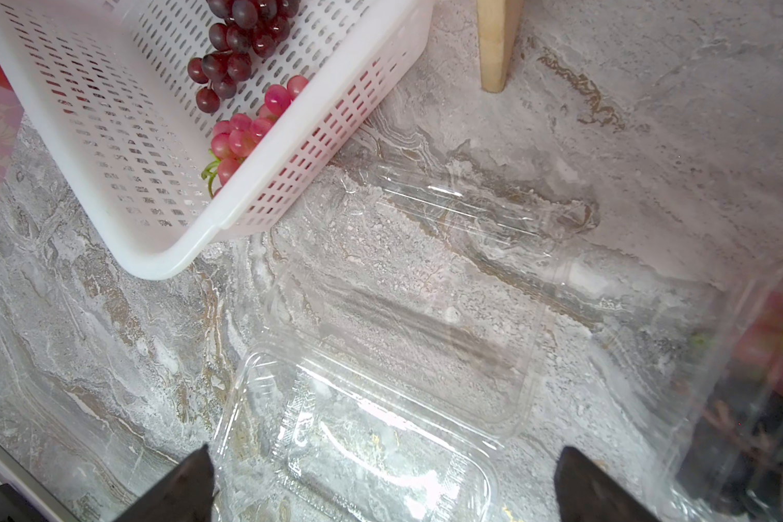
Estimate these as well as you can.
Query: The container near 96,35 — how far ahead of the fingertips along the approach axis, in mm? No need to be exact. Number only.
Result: 330
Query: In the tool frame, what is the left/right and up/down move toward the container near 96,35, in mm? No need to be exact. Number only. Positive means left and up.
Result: 275, 127
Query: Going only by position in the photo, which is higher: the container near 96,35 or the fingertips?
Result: the container near 96,35
